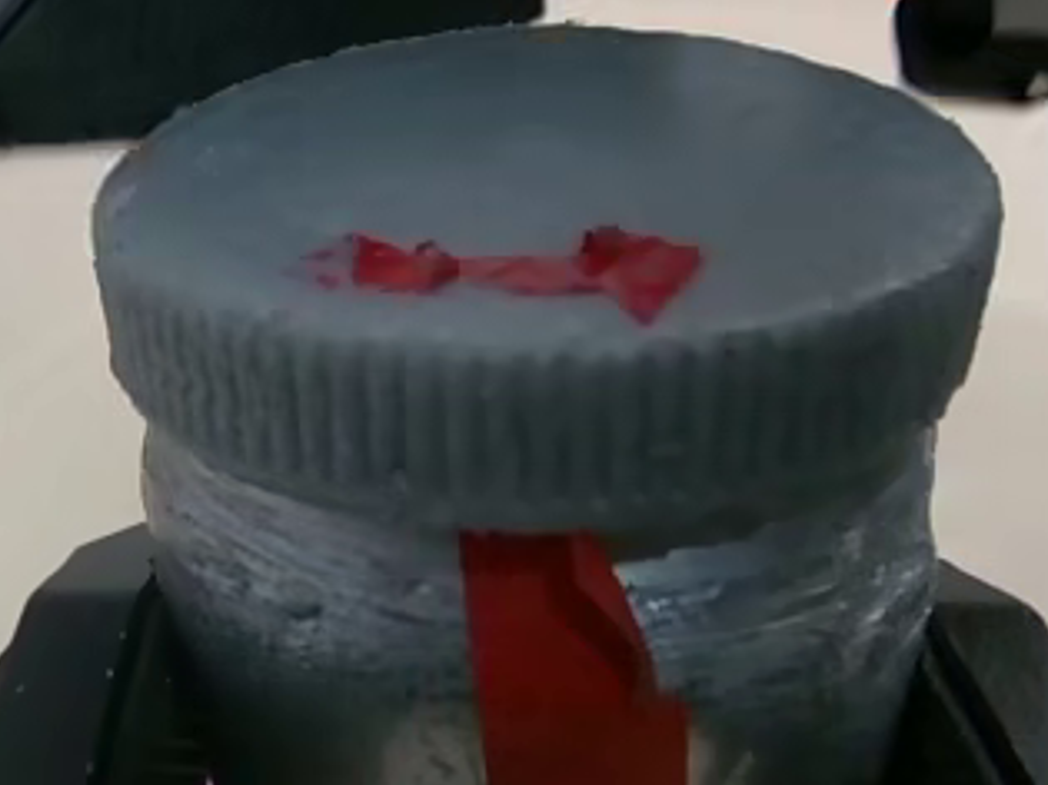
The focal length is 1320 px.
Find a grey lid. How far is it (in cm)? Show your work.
Position in the image: (840, 211)
Opposite edges: (101, 277), (989, 277)
Size in the image = 989 - 101 = 888 px
True size ≈ 4.3 cm
Depth = focal length * true size / size in the image = 1320 * 4.3 / 888 = 6.4 cm
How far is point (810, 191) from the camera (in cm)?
6.7
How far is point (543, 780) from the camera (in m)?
0.064
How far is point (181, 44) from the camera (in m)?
0.085
